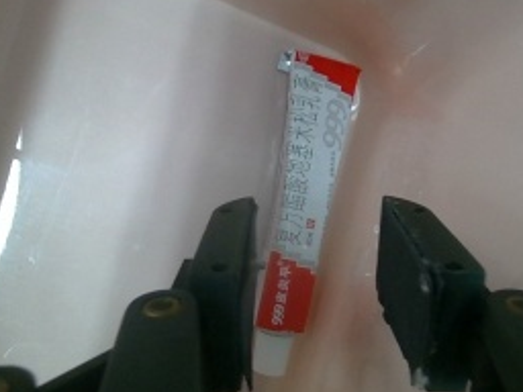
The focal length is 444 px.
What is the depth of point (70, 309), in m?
0.163
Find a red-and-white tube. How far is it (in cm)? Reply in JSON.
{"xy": [307, 192], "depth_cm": 18.6}
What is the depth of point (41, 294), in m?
0.160
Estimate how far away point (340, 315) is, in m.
0.181
